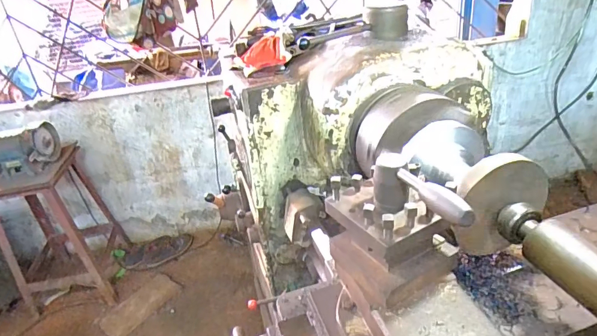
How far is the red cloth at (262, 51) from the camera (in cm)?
109.5
